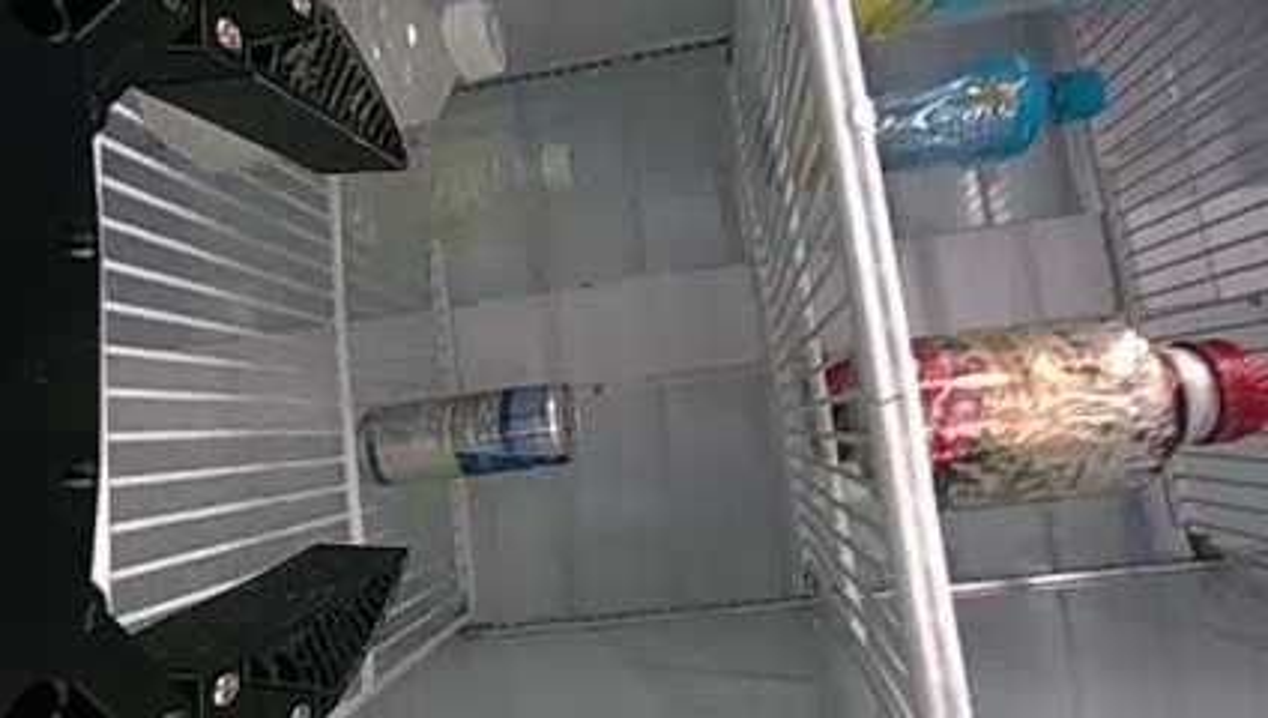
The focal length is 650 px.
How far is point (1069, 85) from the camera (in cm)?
39.6
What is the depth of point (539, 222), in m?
0.591
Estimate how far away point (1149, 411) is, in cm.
21.0
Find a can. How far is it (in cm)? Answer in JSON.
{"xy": [491, 432], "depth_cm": 38.6}
